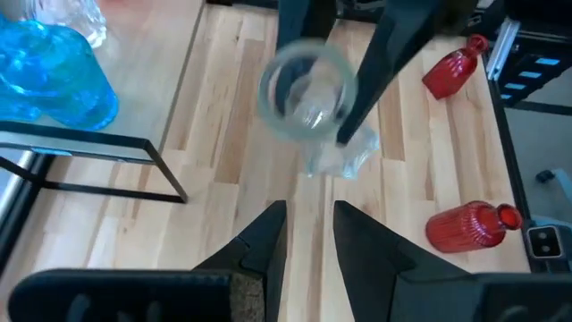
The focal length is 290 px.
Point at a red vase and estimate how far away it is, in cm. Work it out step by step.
Pixel: (445, 79)
Edge pixels: (448, 54), (468, 77)
Size in pixels = √((468 - 448)² + (77 - 54)²) = 30 px
Real size ≈ 5.2 cm
Depth = focal length × real size / size in pixels = 290 × 5.2 / 30 = 50.3 cm
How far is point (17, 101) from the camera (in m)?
0.253
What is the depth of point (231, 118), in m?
0.479
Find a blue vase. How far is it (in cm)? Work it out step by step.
Pixel: (52, 76)
Edge pixels: (50, 116), (67, 28)
Size in pixels = √((67 - 50)² + (116 - 28)²) = 90 px
Real size ≈ 7.6 cm
Depth = focal length × real size / size in pixels = 290 × 7.6 / 90 = 24.5 cm
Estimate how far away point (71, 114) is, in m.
0.256
